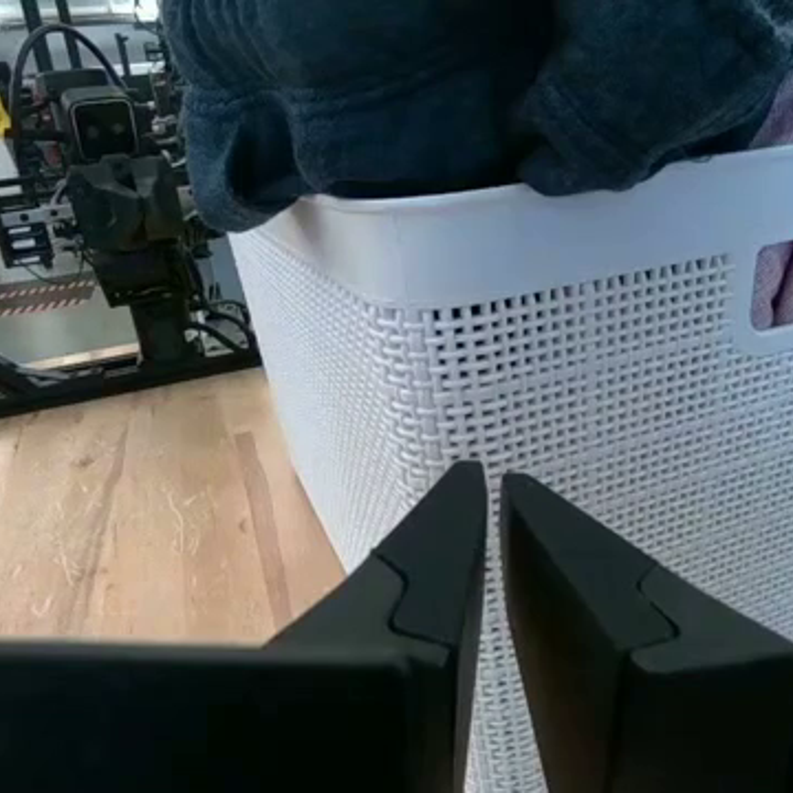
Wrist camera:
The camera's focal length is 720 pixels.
how far in front of the tool tip is the white perforated plastic bin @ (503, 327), along the approach
A: 3 inches
B: 1 inch
C: 2 inches
A
Is the gripper more to the left than the white perforated plastic bin is?
A: No
B: Yes
B
